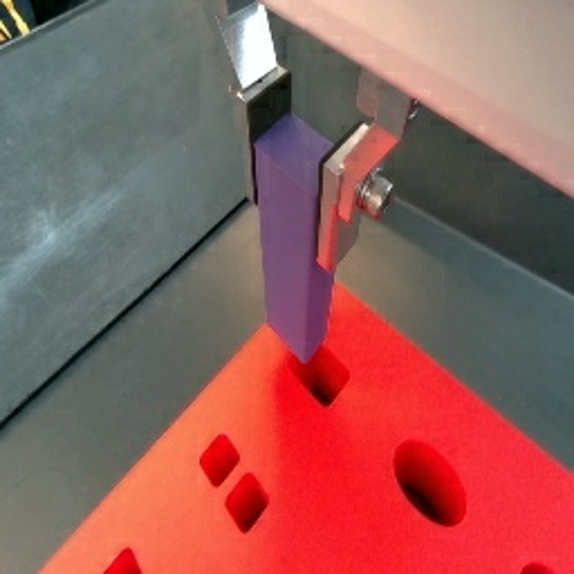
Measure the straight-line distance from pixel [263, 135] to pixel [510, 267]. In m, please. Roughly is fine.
~0.26m
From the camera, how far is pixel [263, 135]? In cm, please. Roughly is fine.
~13cm
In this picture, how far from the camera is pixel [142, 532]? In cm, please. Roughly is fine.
~18cm
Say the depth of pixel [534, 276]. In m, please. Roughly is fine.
~0.29m
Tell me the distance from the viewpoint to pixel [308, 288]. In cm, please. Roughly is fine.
~16cm
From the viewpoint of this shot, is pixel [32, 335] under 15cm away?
No
